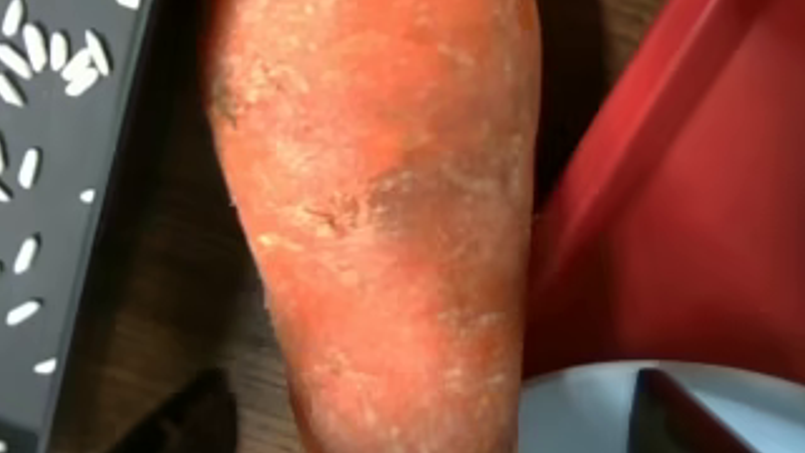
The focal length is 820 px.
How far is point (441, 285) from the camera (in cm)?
8.6
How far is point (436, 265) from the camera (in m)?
0.09
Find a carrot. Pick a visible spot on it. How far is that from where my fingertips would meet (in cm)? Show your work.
Where the fingertips would meet: pixel (431, 411), depth: about 9.5 cm
Carrot: pixel (373, 16), depth: about 7.9 cm
Forward = object depth - fingertip depth = 7.9 - 9.5 = -1.6 cm
Right of the fingertips: about -0.5 cm
Down from the fingertips: about -4.4 cm
Distance = sqrt(forward^2 + right^2 + down^2) = sqrt((-1.6)^2 + (-0.5)^2 + (-4.4)^2) = 4.7 cm
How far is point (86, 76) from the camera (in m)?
0.12
